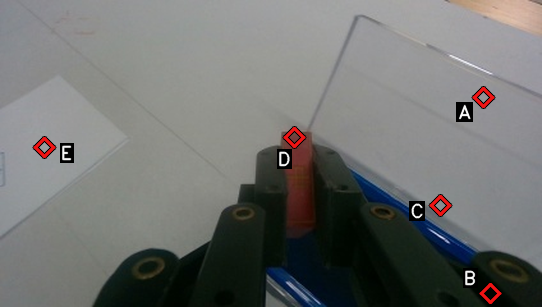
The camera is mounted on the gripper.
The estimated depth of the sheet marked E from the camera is 0.208 m.
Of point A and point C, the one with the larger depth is point A.
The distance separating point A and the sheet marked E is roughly 0.351 m.
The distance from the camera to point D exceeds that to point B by 0.056 m.
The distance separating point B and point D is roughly 0.073 m.
